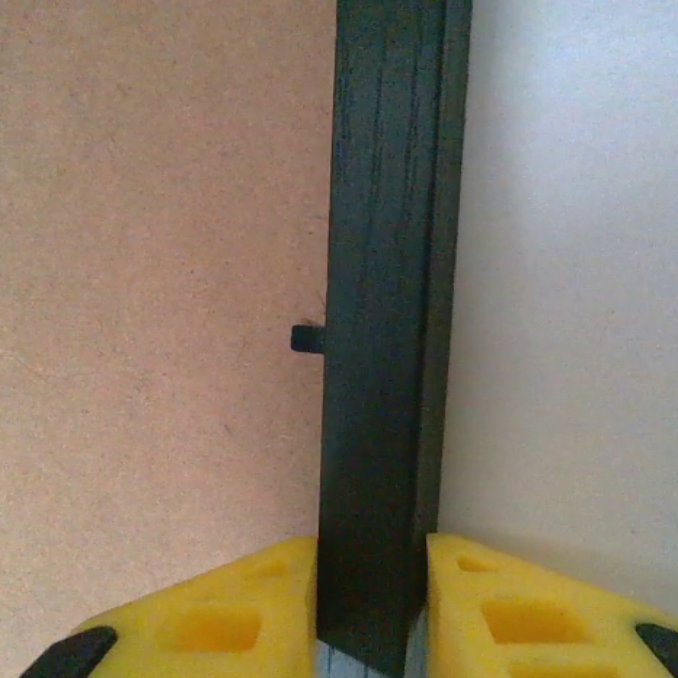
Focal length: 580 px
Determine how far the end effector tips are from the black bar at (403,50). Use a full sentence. The gap between the jaw tips and the black bar at (403,50) is about 7.6 cm.
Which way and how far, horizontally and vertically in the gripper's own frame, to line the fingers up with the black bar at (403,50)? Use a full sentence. The alignment correction needed for the black bar at (403,50) in the gripper frame is 0.4 cm right and 7.5 cm up.
